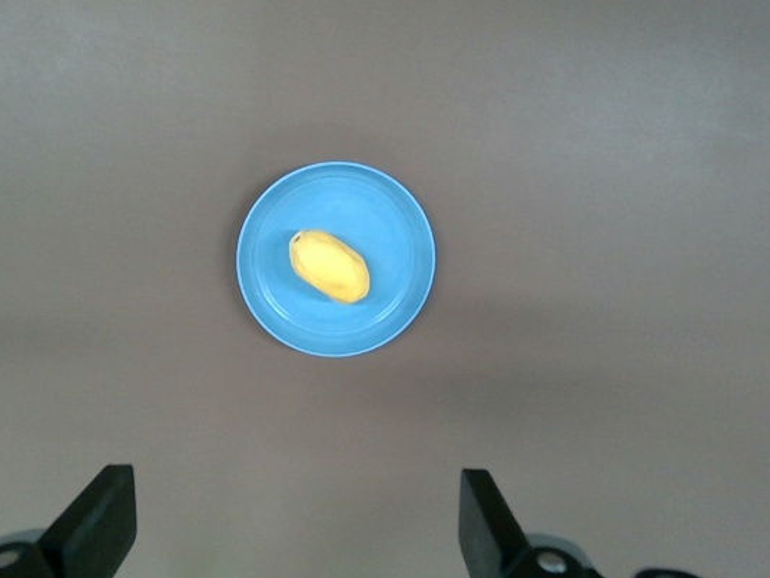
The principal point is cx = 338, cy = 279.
quick one: x, y, z of the yellow potato from the camera in inches? axes x right, y down, z forward.
(-0.5, -0.7, 20.3)
